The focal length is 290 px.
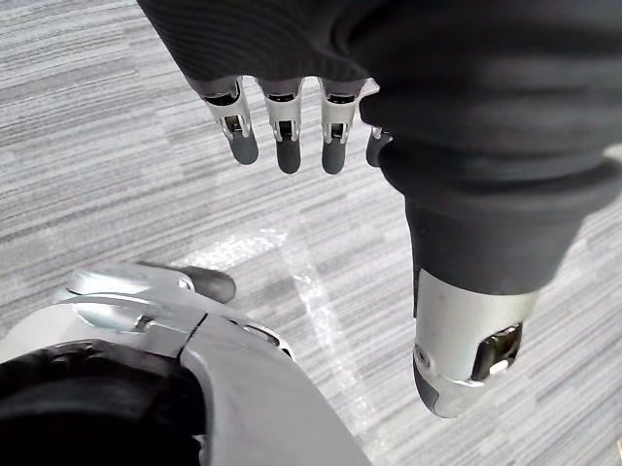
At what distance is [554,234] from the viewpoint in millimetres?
59

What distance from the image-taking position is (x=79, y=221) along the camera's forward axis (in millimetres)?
507

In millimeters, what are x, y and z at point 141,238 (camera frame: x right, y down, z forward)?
(-320, -7, 531)

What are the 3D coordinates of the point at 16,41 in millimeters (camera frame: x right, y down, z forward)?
(-521, -346, 491)

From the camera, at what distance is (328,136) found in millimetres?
171

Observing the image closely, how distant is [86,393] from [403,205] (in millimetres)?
628

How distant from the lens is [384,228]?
65.4 cm

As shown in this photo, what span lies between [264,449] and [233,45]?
0.455ft

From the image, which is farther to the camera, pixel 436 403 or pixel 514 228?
pixel 436 403

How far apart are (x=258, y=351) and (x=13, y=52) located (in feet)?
2.276

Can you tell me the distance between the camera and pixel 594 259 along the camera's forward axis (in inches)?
31.97

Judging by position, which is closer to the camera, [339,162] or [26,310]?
[339,162]

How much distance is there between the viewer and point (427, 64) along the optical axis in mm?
50

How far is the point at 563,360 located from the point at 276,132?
0.972 metres

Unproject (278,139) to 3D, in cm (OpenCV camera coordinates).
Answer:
(-2.4, -6.1, 17.5)

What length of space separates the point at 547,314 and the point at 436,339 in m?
0.892

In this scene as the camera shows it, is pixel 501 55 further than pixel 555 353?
No

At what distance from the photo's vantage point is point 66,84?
50.8cm

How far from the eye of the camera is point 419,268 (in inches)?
3.06

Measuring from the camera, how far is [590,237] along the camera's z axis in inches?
31.90

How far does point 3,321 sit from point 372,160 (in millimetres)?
653

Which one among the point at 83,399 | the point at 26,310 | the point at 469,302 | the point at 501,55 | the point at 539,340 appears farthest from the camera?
the point at 539,340

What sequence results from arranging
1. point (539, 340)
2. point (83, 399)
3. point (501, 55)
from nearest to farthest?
point (501, 55)
point (83, 399)
point (539, 340)
